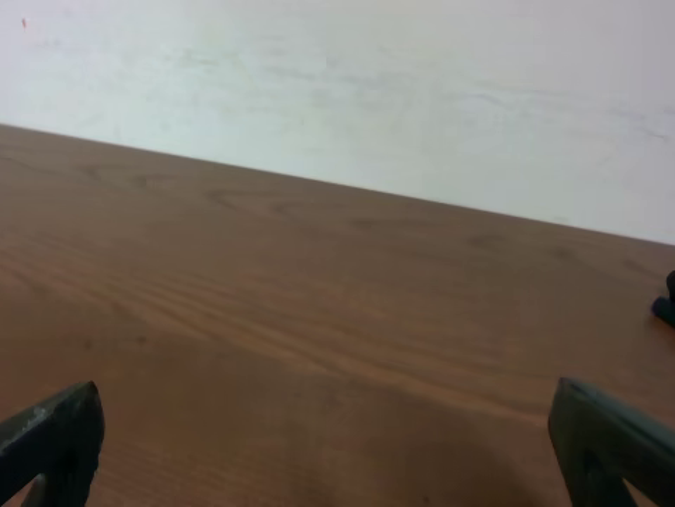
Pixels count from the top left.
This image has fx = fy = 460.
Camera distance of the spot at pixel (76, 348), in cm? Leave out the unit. 32.8
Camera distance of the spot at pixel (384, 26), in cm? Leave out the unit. 52.1
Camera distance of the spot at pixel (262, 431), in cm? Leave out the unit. 28.3
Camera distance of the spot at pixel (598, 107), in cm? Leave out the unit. 50.4
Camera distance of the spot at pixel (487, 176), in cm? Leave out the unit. 57.1
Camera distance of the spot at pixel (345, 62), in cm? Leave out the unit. 55.1
